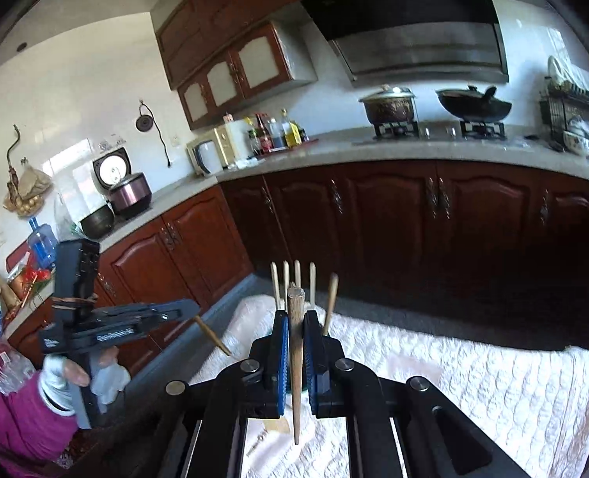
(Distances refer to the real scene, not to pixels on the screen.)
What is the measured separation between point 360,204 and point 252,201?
624 millimetres

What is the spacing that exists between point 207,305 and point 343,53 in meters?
1.766

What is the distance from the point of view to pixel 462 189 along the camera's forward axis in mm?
698

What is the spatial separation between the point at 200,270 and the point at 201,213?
0.341 metres

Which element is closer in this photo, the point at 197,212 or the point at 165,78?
the point at 197,212

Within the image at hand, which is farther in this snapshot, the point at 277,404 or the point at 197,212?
the point at 197,212

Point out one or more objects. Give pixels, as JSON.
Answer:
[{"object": "chopstick", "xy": [296, 355]}]

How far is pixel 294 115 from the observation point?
61.30 inches

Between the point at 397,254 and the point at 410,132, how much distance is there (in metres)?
0.591

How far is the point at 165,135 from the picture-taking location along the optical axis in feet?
5.311

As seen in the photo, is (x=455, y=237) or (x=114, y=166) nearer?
(x=455, y=237)

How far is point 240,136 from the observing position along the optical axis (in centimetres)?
152.9

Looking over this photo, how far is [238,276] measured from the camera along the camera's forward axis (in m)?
1.607

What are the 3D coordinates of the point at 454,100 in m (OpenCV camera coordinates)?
(0.629, -0.563, 0.682)

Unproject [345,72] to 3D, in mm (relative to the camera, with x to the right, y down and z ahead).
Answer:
(317, -1044, 1219)

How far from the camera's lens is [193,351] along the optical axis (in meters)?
1.213

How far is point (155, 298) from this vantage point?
1.137 meters

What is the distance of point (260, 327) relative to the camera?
20.77 inches
